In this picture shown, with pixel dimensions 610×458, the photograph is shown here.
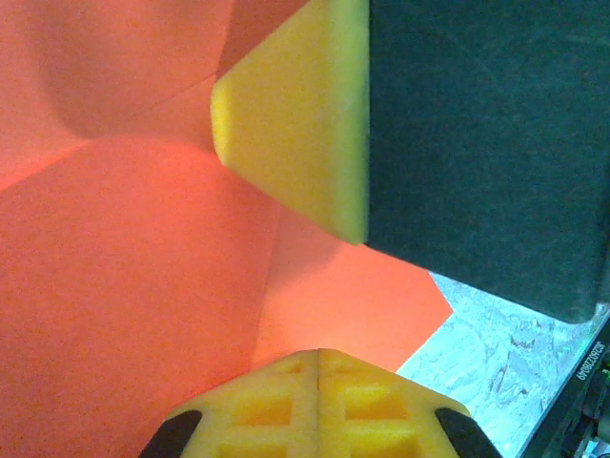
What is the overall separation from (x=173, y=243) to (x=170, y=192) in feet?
0.034

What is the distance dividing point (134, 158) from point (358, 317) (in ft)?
0.255

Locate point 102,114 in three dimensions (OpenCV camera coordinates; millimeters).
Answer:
(-36, -20, 64)

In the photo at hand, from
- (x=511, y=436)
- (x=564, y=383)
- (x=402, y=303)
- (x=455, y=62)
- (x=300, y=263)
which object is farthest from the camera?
(x=564, y=383)

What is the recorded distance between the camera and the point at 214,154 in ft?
0.253

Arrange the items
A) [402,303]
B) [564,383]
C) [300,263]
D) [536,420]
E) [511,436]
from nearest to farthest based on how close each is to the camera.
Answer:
[300,263], [402,303], [511,436], [536,420], [564,383]

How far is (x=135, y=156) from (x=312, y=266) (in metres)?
0.051

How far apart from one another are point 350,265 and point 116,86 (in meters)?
0.073

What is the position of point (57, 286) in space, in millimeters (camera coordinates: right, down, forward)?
(-44, 10, 65)

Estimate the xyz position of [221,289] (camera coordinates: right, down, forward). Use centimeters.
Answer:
(-2.0, 1.4, 8.4)

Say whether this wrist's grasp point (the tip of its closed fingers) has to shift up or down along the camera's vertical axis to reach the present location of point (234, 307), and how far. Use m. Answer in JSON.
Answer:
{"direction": "up", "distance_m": 0.017}

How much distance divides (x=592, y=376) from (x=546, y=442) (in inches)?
2.85

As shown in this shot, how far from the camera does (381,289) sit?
12.0cm

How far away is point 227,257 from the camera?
0.274 feet

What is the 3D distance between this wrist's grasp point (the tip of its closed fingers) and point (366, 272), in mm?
34

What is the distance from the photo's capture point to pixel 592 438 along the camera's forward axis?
282mm

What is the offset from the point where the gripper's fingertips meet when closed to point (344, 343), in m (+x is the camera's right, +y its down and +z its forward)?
(0.009, 0.000, 0.021)

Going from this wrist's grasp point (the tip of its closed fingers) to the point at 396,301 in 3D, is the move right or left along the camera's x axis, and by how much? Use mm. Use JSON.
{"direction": "right", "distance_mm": 28}

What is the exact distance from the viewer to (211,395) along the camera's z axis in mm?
68

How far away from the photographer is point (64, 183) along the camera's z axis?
0.063 meters

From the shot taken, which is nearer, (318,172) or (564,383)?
(318,172)

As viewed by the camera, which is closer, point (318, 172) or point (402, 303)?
point (318, 172)

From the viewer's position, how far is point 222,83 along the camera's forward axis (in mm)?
67

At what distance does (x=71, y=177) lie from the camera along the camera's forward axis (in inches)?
2.48

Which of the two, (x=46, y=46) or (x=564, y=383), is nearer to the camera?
(x=46, y=46)

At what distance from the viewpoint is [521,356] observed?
0.207 meters
